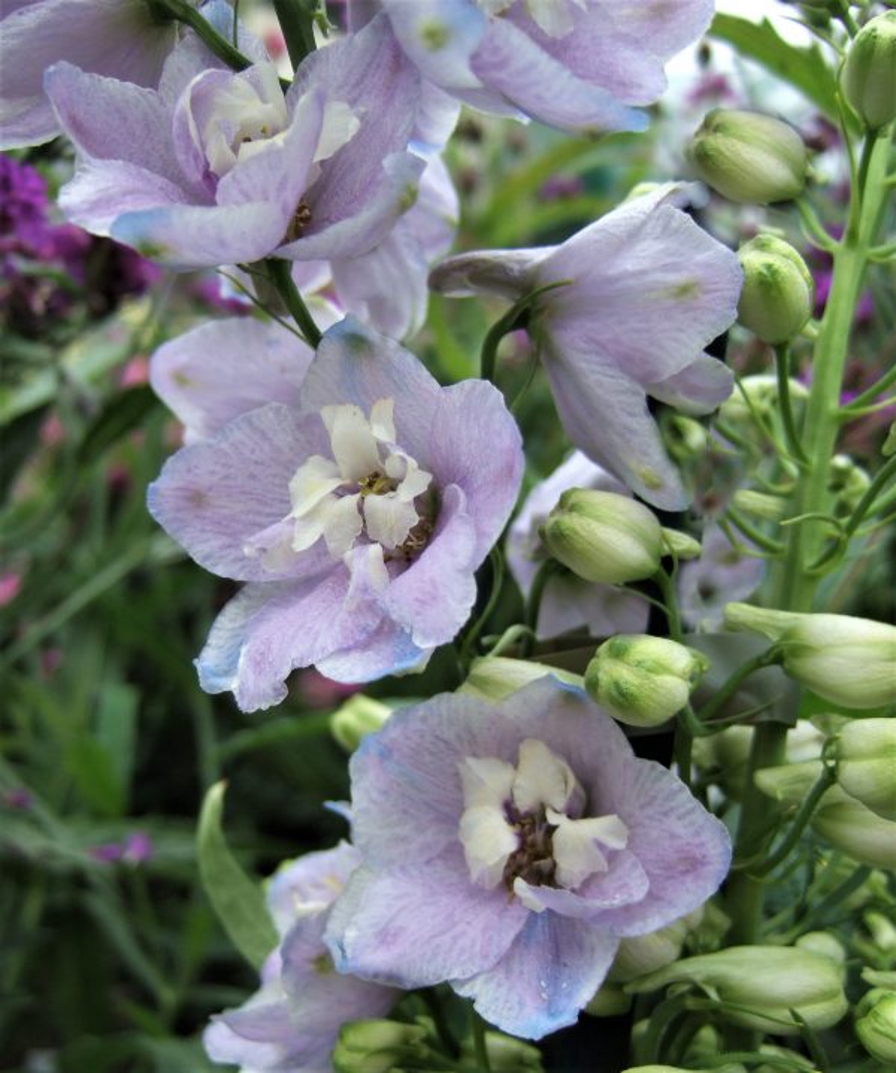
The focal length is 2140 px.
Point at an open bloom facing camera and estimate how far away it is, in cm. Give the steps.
Pixel: (515, 852)
Edges: (348, 882), (719, 823)
Size in pixels = sqrt((719 - 348)**2 + (882 - 823)**2) = 376 px
True size ~ 5.3 cm
Depth = focal length * true size / size in pixels = 2140 * 5.3 / 376 = 30.2 cm
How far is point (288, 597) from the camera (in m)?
0.306
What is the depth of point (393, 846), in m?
0.307
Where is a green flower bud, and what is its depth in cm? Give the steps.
Pixel: (762, 985)
Edges: (626, 985), (845, 997)
Size in pixels = sqrt((845 - 626)**2 + (997 - 985)**2) = 219 px
True size ~ 3.2 cm
Depth = focal length * true size / size in pixels = 2140 * 3.2 / 219 = 31.3 cm
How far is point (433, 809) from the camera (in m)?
0.310
